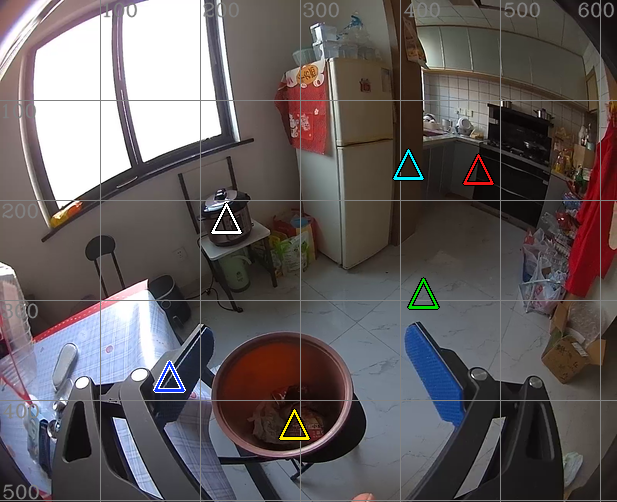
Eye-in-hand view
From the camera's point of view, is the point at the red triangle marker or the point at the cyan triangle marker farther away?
point at the red triangle marker
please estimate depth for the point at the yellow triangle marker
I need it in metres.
0.43
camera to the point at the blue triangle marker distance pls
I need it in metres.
0.07
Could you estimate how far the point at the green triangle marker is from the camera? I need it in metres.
1.41
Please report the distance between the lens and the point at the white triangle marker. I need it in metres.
1.18
